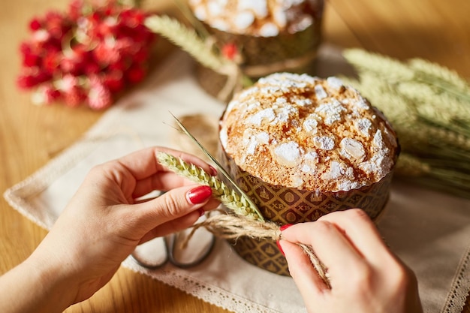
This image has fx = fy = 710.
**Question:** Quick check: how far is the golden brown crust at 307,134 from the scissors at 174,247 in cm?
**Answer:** 16.1cm

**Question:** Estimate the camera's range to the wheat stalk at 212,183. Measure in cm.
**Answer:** 53.0cm

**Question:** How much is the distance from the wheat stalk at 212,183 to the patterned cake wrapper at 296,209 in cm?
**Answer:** 6.5cm

